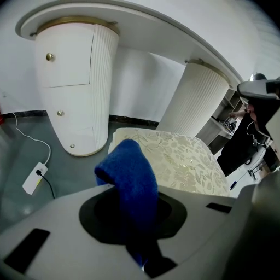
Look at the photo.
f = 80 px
Find the distance between the spot at (70, 122) and the camera. In centimeters, please. Leave out the unit.
30.6
Find the distance between the blue cloth at (132, 178) and the camera. In centimeters, please. Leave out the unit.
8.4
Find the distance between the spot at (148, 188) and the camera. In centimeters, please. Leave out the unit.
8.0
Find the distance between the spot at (170, 185) and the camera. In centimeters, please. Leave out the unit.
12.7
Find the distance between the spot at (104, 113) and the camera. In centimeters, please. Leave out the unit.
43.9
